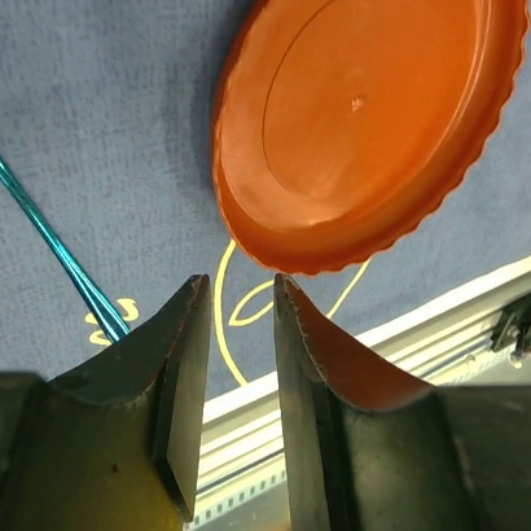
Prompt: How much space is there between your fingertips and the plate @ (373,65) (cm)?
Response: Around 13.4cm to the plate @ (373,65).

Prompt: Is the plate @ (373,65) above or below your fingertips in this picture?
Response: In the picture, the plate @ (373,65) is above the fingertips.

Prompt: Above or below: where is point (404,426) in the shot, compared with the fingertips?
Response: Point (404,426) appears below the fingertips in the shot.

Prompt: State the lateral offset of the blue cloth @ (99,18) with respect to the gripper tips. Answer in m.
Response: That's 0.046m left.

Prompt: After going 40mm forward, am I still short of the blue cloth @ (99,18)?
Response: Yes.

